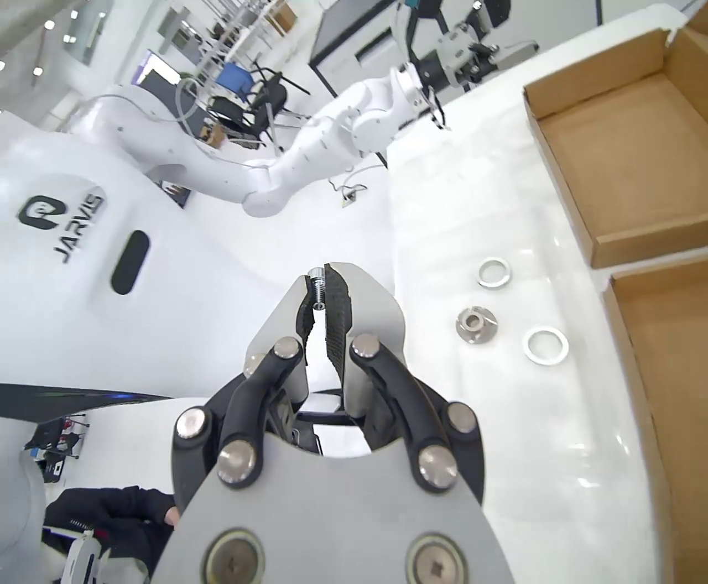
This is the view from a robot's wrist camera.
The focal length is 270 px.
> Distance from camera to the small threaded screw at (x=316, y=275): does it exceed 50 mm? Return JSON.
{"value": true}
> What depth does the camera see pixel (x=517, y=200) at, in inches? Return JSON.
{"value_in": 16.7}
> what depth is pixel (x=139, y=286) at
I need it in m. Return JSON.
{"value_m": 0.263}
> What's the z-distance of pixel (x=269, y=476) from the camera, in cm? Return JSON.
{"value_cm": 5.6}
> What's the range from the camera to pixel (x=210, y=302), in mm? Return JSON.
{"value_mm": 326}
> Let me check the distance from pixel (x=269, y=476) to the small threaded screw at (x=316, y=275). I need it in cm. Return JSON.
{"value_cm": 8.4}
